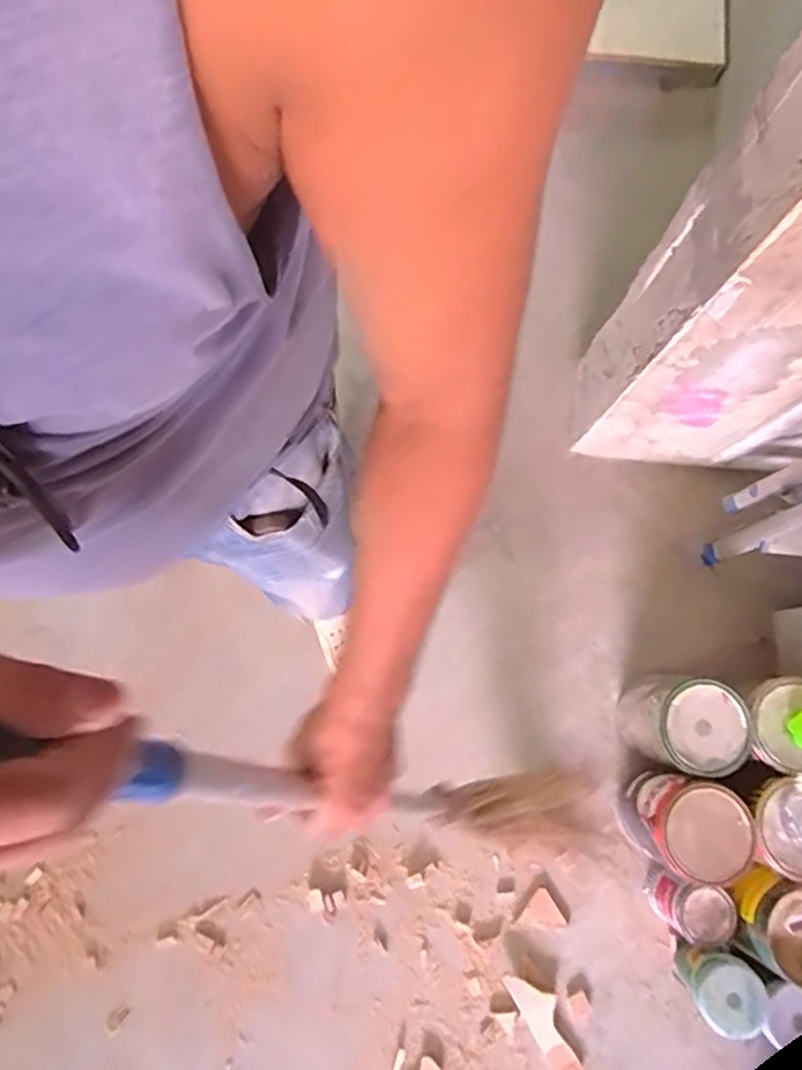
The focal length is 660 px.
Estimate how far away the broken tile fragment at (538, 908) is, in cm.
124.4
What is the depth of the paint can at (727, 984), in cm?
114.3
